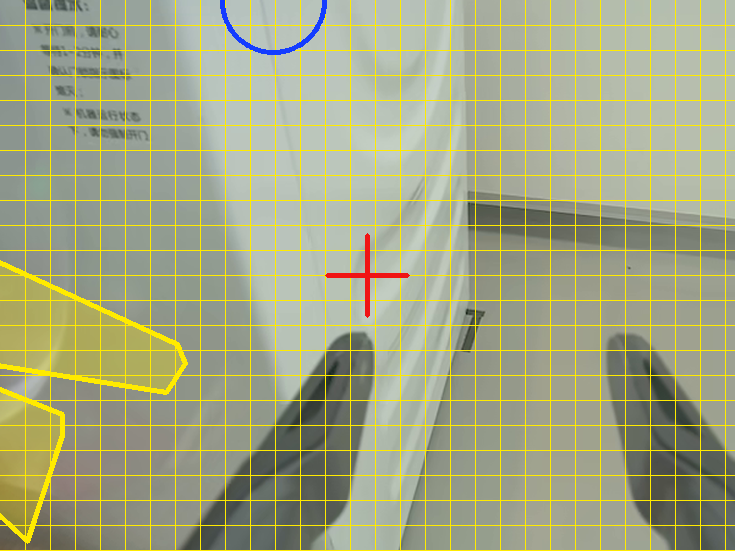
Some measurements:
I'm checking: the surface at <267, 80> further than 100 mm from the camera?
Yes
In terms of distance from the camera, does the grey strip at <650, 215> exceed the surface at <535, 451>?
Yes
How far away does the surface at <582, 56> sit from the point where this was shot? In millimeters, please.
Around 740 mm.
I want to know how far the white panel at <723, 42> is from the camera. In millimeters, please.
Its depth is about 677 mm.
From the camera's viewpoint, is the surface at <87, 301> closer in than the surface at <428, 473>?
Yes
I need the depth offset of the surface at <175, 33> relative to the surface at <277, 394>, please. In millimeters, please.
Close to -82 mm.
